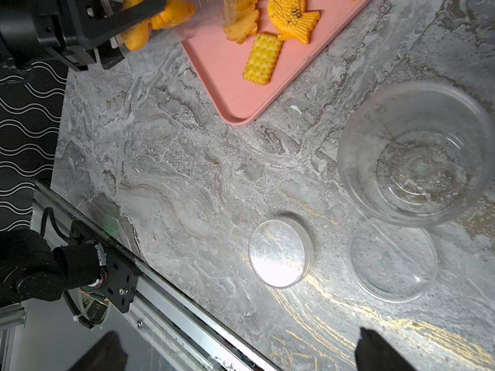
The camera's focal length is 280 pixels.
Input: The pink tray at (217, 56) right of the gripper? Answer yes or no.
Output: No.
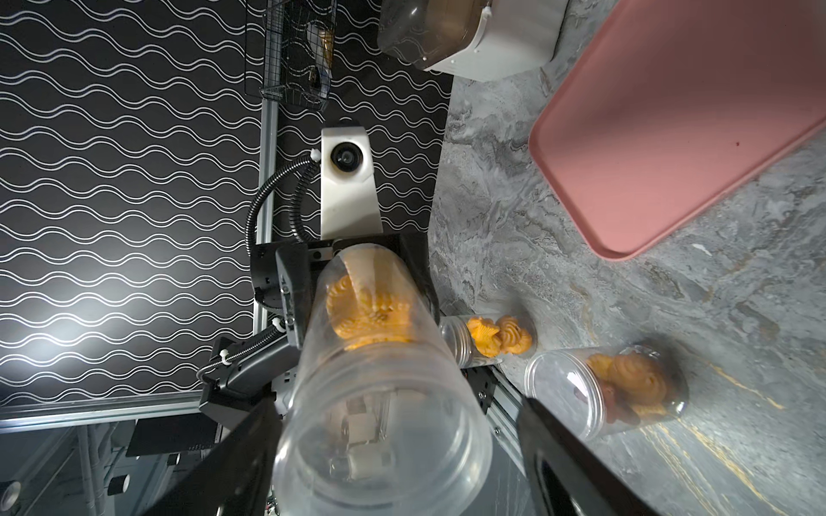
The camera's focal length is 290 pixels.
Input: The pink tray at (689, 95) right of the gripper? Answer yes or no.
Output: Yes.
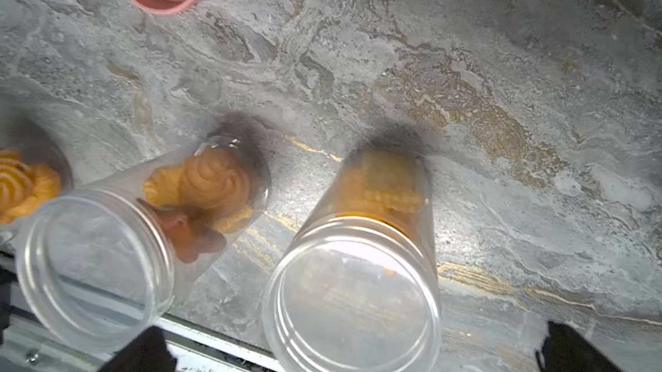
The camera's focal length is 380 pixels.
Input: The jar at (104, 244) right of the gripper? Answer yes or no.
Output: No.
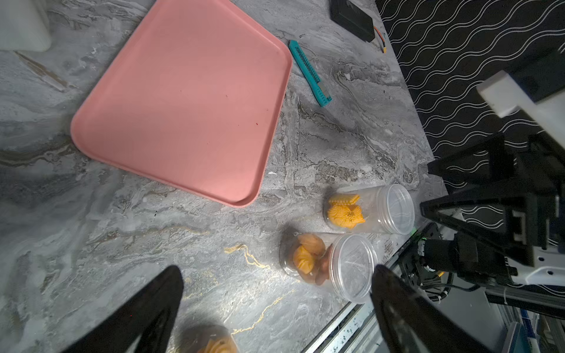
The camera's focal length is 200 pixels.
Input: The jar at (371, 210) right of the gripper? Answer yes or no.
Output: Yes.
